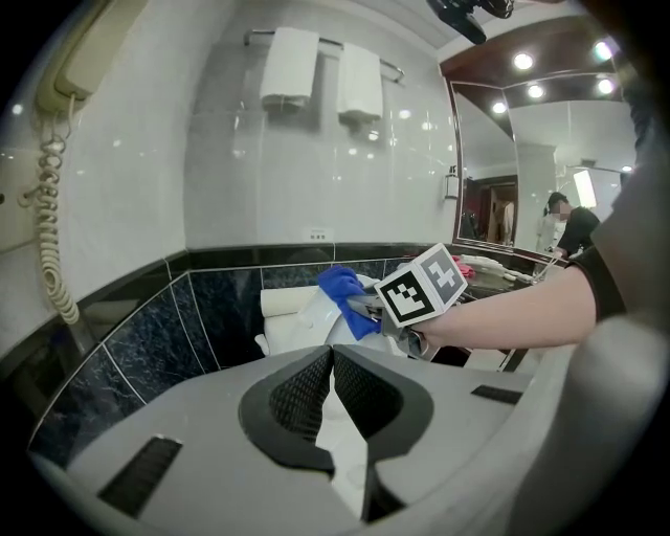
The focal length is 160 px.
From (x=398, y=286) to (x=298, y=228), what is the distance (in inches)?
14.54

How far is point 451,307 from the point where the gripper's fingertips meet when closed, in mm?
159

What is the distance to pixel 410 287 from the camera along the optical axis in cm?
16.1

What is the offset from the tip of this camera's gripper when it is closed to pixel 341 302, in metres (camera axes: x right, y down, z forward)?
(0.009, 0.017, 0.200)

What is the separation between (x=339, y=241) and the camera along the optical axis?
52.4 cm

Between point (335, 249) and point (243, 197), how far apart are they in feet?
1.056

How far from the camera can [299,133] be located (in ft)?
1.257

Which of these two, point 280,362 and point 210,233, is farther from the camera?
point 210,233

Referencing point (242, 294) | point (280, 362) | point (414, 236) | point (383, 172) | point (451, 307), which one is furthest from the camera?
point (414, 236)

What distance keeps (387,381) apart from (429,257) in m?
0.144

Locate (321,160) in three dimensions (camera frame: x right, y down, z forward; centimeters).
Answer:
(-3.4, -32.4, 43.0)

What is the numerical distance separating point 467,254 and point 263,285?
0.999 metres

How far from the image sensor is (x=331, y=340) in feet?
1.149

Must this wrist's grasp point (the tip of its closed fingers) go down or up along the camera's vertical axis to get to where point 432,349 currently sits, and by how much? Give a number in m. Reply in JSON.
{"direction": "down", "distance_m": 0.068}

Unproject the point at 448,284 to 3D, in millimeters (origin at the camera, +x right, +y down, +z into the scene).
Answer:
(129, 20, 154)

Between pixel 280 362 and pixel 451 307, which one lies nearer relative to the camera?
pixel 280 362

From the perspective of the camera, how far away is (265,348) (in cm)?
38.8

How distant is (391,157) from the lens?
0.503 meters

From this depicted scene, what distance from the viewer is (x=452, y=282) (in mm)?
157

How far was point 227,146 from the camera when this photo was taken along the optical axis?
0.327 meters

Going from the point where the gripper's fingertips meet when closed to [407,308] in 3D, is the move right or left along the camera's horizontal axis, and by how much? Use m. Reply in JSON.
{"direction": "right", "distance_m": 0.078}

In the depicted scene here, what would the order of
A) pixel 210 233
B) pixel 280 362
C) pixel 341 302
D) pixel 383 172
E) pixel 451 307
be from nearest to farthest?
pixel 280 362 → pixel 451 307 → pixel 341 302 → pixel 210 233 → pixel 383 172

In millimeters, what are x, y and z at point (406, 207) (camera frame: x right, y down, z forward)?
(298, -239, 587)

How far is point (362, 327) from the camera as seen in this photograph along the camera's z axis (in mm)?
281

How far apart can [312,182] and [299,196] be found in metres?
0.057

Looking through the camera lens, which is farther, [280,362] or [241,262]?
[241,262]

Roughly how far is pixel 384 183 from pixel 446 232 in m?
0.469
